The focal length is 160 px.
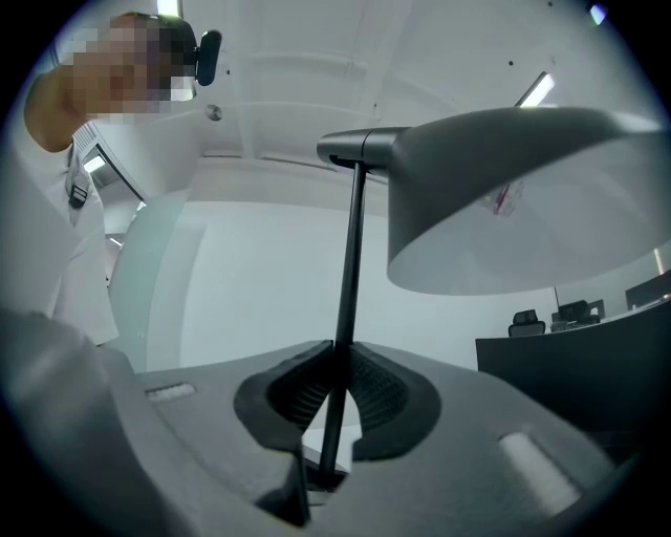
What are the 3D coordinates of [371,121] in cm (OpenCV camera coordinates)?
(43.1, -181.5, 155.6)

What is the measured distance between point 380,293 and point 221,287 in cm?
148.8

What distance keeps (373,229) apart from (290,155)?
1.766 meters

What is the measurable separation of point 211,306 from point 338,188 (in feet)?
6.858

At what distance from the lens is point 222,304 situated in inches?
47.19

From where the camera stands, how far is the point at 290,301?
52.26 inches

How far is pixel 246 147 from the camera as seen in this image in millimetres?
1800

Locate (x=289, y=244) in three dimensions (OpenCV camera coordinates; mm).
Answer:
(-463, -205, 1507)

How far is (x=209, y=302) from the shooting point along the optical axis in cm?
117.8

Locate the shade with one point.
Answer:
(514, 190)

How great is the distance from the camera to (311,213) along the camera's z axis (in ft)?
5.532

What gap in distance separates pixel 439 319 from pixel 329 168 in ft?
8.286

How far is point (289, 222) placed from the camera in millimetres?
1595

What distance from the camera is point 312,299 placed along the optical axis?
137.0 centimetres

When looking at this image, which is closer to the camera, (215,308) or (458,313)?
(215,308)

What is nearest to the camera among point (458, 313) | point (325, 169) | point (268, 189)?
point (458, 313)

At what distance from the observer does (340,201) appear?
2047mm

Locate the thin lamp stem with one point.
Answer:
(352, 252)

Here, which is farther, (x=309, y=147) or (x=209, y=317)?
(x=309, y=147)
